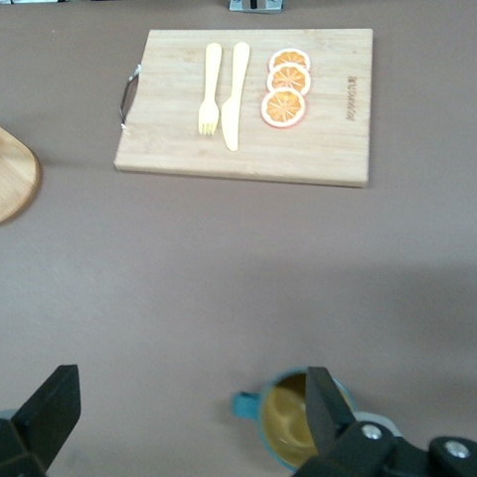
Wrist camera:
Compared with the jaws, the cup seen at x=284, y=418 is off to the right.
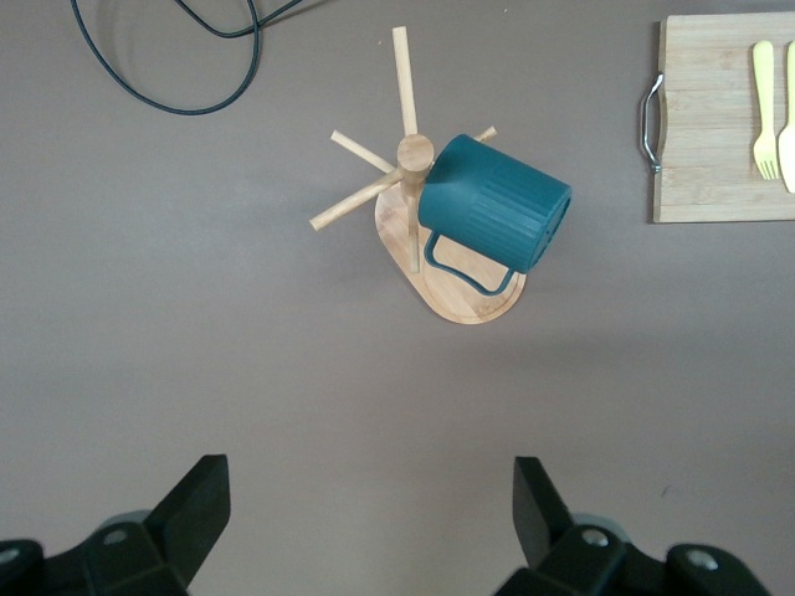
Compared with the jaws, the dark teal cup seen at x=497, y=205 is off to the right.
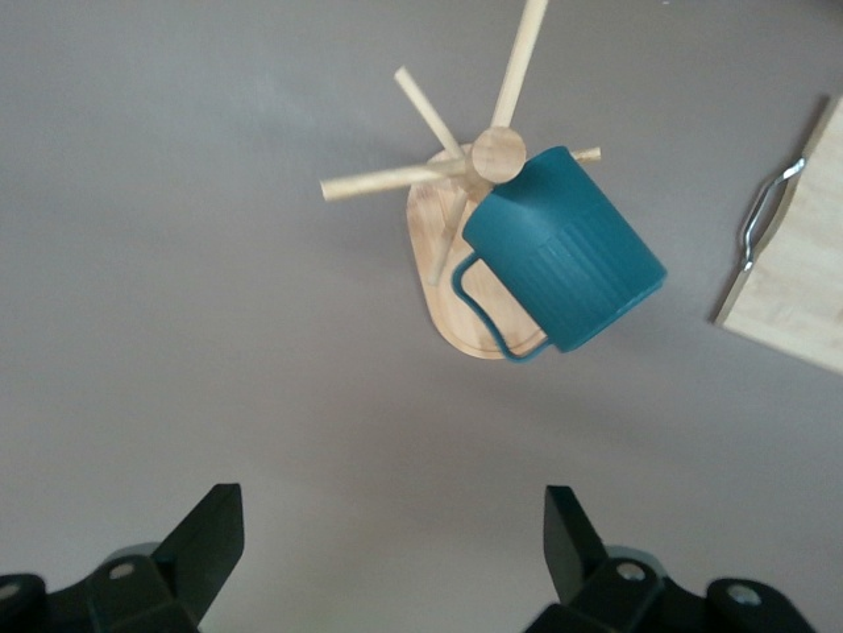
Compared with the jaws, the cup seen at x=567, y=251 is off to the right.
